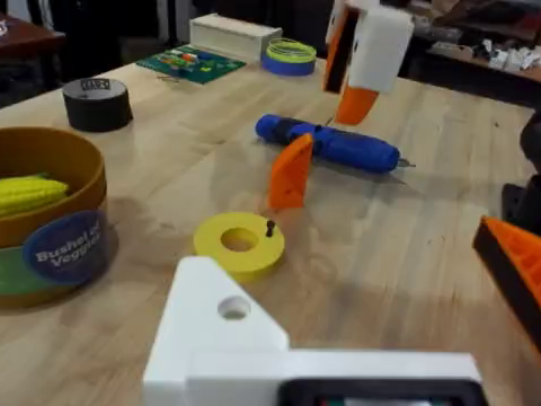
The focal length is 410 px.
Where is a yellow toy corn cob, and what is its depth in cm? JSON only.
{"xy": [0, 197], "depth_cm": 32.7}
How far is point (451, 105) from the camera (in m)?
0.819
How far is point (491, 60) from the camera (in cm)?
157.1
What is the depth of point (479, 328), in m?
0.363
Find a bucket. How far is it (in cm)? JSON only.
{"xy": [15, 259], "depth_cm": 28.5}
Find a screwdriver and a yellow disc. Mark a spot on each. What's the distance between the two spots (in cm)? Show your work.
Screwdriver: at (353, 150), depth ≈ 54.7 cm
Yellow disc: at (233, 240), depth ≈ 41.6 cm
Offset across the image ≈ 18.0 cm
Depth offset = 54.7 − 41.6 = 13.1 cm
Distance = √(offset across the image² + depth offset²) = √(18.0² + 13.1²) = 22.3 cm
